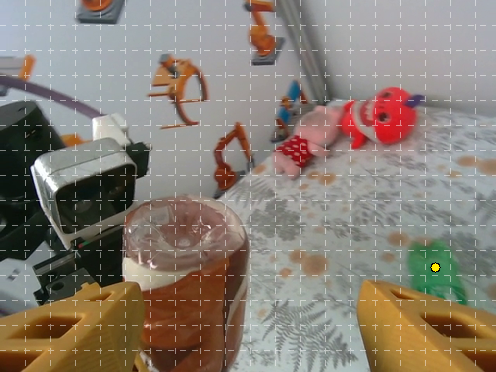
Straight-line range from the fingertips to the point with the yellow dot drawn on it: 37.6 centimeters.
